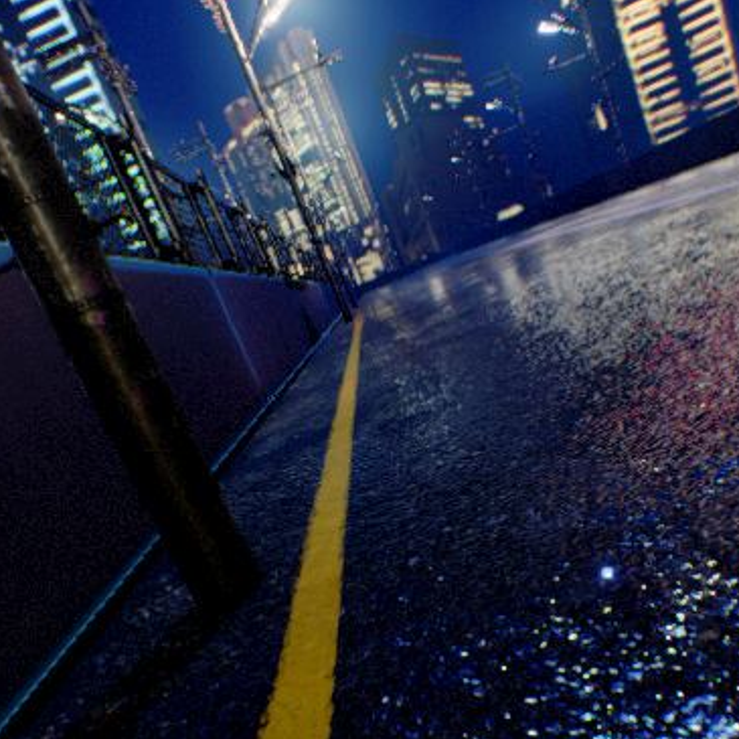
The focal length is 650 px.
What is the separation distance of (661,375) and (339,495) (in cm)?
121

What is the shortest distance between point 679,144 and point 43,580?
2855 centimetres

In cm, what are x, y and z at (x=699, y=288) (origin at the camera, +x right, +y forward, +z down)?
(171, 345, -39)

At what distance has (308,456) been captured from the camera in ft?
10.6

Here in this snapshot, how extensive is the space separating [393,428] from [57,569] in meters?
1.60

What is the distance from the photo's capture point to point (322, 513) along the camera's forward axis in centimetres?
224

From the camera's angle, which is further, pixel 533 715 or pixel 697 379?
pixel 697 379

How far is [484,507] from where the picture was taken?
1726 millimetres

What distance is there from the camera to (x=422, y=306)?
450 inches

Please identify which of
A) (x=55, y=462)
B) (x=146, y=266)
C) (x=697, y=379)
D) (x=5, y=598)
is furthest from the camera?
(x=146, y=266)

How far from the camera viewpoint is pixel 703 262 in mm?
4207

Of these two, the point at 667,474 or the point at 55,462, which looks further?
the point at 55,462

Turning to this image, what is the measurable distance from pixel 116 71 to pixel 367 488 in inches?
704

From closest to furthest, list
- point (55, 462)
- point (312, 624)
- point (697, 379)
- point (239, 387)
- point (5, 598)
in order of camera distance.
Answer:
point (312, 624), point (5, 598), point (697, 379), point (55, 462), point (239, 387)

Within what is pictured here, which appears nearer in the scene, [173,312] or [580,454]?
[580,454]

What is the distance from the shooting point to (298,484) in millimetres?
2765

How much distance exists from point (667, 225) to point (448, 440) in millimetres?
6250

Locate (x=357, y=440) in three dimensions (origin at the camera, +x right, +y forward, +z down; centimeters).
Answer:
(-6, 316, 37)

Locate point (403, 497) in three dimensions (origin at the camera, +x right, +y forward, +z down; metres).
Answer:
(0.11, 2.07, 0.42)

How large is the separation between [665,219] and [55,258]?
27.6 feet

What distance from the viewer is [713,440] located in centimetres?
158

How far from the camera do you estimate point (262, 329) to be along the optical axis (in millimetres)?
7545

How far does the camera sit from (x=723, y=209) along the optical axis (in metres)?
6.85
